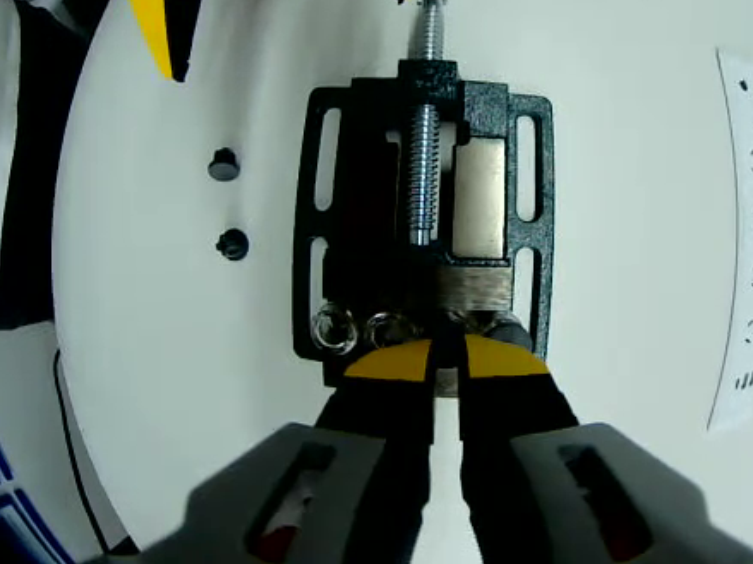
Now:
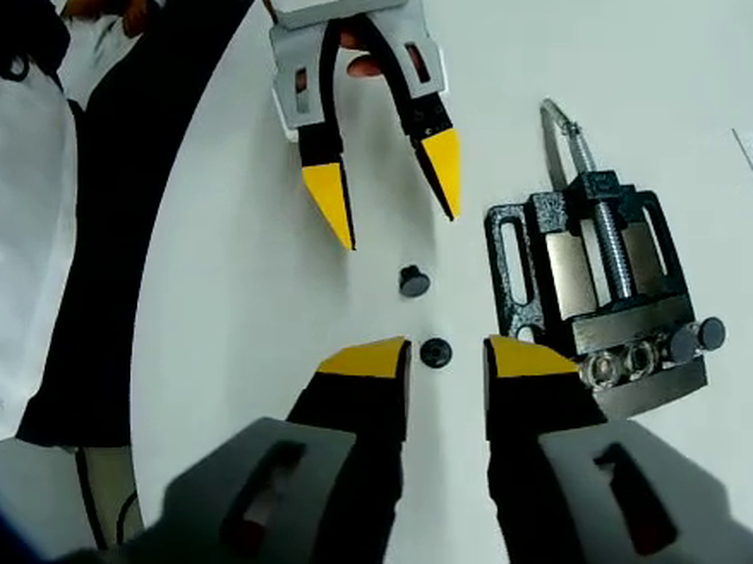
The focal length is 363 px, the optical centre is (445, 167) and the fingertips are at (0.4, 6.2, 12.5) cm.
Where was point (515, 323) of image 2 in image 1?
[309, 231]
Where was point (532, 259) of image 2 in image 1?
[344, 160]
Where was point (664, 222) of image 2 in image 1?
[548, 145]
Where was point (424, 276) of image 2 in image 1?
[235, 163]
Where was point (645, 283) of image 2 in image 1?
[462, 229]
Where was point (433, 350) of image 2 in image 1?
[226, 243]
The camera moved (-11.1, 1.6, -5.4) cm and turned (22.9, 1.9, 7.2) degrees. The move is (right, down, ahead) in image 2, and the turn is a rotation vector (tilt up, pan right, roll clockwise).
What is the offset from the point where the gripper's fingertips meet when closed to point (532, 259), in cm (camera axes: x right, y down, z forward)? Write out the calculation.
Same point in image 1: (344, 160)
Lens distortion: small
Corrected for the turn = (344, 160) rotated by (-22.9, -1.9, -7.2) degrees = (331, 328)
Shift in x = 331 - 532 = -201 px
Pixels from centre = 331 - 445 = -114 px
Depth = (focal length · move right - pixels from centre · move ahead) / shift = (363 · (-11.1) - (-114) · (-5.4)) / (-201) = (-4029.3 - 615.6) / (-201) = -4644.9 / (-201) = 23.1 cm
Right of the camera ≈ 5.8 cm
Down from the camera ≈ 6.2 cm
Offset = (right, down, depth) - fingertips = (5.8, 6.2, 23.1) - (0.4, 6.2, 12.5) = (5.4, 0.0, 10.6) cm
Would closing now pinch that exact spot? no
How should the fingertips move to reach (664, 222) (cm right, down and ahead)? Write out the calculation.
Same point in image 1: (548, 145)
Lens distortion: too large to triangulate
Estimated depth ≈ 23.5 cm
Right of the camera ≈ 16.5 cm
Down from the camera ≈ 4.1 cm
Offset = (right, down, depth) - fingertips = (16.5, 4.1, 23.5) - (0.4, 6.2, 12.5) = (16.1, -2.1, 11.0) cm
Would closing now pinch that exact spot? no
